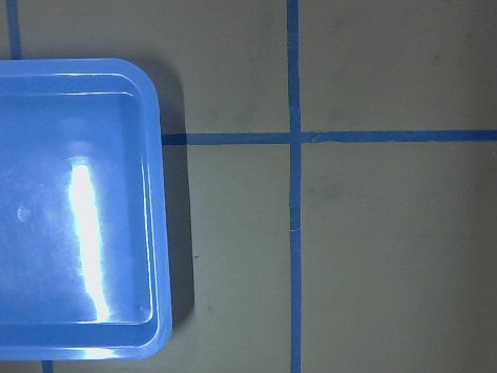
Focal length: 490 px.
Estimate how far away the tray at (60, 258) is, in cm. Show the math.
Real size ≈ 26.7 cm
Opposite edges: (61, 60), (61, 358)
Size in the image = 358 - 60 = 298 px
Distance from the camera = focal length · real size / size in the image = 490 · 26.7 / 298 = 43.9 cm
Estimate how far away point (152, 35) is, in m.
0.43
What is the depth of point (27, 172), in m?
0.45
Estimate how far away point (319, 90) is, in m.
0.43
